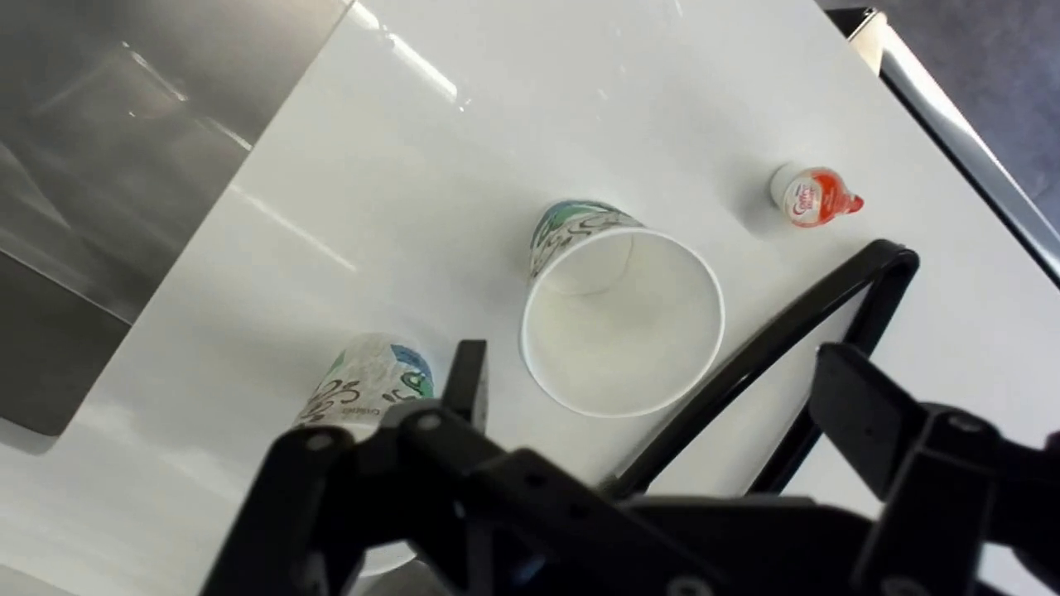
Q1. If the picture were reflected across its vertical centre line, is the cup then to the left or right of the small red-tipped bottle seen at (x=815, y=199)?
A1. Right.

Q2. From the camera's viewpoint, should the small red-tipped bottle seen at (x=815, y=199) be moved right or left to close the sideways gap to the cup?
A2. Left.

